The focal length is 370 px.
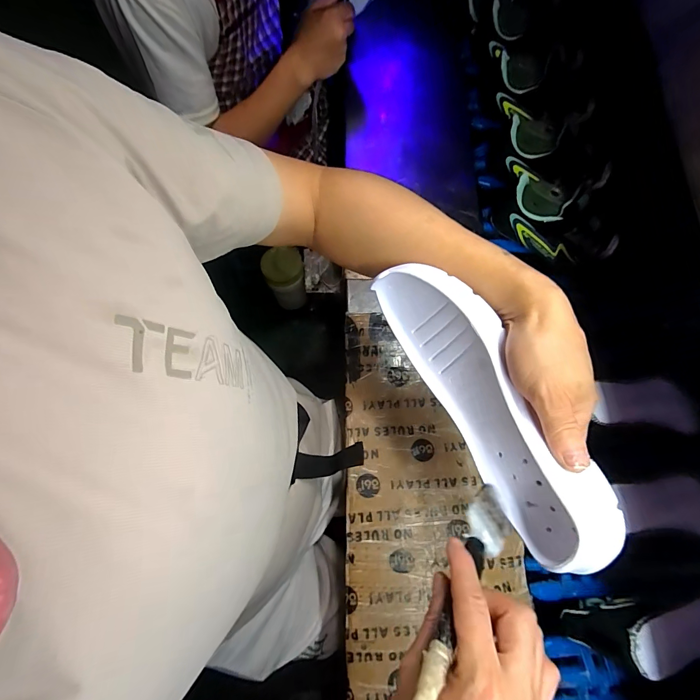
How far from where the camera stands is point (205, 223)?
0.25 m

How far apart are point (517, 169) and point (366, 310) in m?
0.39

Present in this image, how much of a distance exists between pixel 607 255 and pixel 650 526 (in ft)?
1.35

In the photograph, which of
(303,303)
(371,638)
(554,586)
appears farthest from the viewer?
(303,303)

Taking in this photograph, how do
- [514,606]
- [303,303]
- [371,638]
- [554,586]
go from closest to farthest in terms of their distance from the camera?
[514,606] → [371,638] → [554,586] → [303,303]

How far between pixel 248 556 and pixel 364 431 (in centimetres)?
25.5

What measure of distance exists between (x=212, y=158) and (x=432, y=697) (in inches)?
14.01

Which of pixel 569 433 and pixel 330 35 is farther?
pixel 330 35

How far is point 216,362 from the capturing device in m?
0.22

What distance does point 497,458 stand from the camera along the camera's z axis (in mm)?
335

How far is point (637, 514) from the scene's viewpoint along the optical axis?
478mm

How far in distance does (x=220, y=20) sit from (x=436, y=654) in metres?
0.76

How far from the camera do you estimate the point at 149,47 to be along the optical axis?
0.50 meters

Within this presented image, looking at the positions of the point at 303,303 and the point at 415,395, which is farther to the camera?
the point at 303,303

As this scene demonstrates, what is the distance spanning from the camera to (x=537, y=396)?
0.27 m

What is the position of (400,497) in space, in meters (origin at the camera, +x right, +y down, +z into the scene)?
(0.071, 0.209, 0.521)

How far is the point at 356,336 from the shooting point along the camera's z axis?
0.59 meters

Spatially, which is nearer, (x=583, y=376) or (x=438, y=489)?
(x=583, y=376)

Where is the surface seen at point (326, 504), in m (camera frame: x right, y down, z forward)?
(-0.038, 0.246, 0.583)

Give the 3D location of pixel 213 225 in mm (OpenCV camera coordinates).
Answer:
(-95, -87, 256)

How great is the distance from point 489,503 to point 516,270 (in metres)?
0.20

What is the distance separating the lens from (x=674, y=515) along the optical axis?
488 millimetres

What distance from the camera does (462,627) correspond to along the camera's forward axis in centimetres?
22.6
